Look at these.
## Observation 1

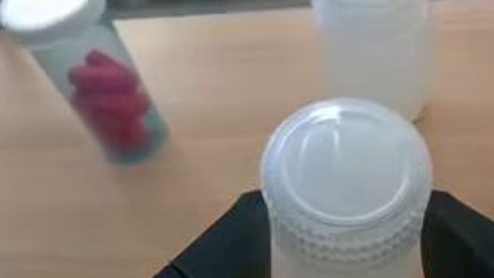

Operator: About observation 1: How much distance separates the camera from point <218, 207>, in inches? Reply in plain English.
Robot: It's 6.9 in away.
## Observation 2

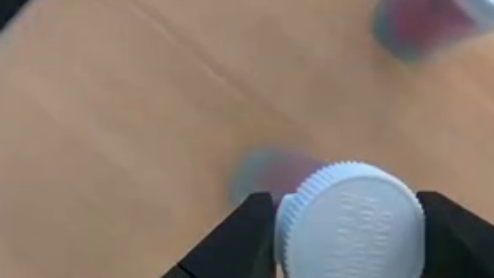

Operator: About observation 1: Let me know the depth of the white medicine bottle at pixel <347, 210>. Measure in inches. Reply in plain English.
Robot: Close to 3.8 in.
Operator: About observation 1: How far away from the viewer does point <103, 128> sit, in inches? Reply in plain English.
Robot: The depth is 7.2 in.
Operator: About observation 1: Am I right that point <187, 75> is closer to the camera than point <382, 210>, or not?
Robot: No.
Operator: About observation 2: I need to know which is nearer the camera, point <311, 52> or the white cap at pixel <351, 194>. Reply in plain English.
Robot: That would be the white cap at pixel <351, 194>.
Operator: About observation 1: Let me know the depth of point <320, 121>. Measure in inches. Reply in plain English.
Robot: Maybe 4.2 in.
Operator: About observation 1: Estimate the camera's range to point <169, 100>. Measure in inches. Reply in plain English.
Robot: That's 8.1 in.
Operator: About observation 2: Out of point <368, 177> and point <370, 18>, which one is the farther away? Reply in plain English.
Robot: It would be point <370, 18>.
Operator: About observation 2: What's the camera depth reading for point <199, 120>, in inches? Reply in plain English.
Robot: It's 6.1 in away.
